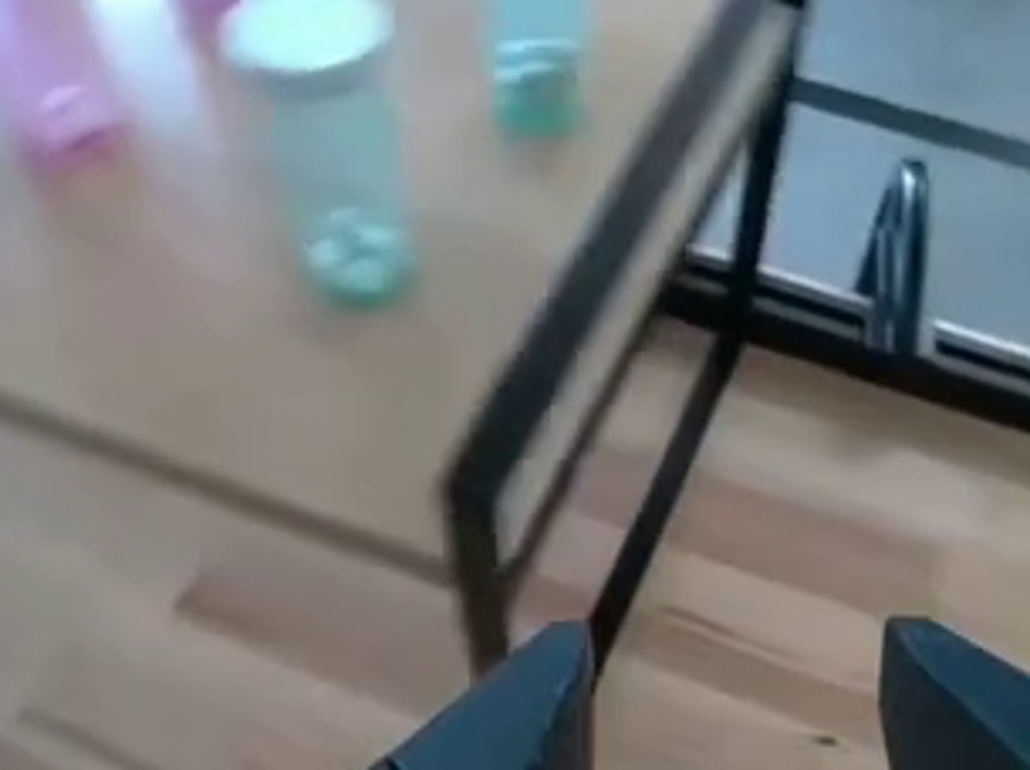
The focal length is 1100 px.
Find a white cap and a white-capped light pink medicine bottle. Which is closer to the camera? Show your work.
White cap: pixel (305, 32), depth: about 18.9 cm
White-capped light pink medicine bottle: pixel (5, 28), depth: about 22.8 cm
Depths: 18.9 < 22.8
Answer: white cap
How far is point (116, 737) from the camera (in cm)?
32.9
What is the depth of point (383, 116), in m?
0.206
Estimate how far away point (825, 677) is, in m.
0.361
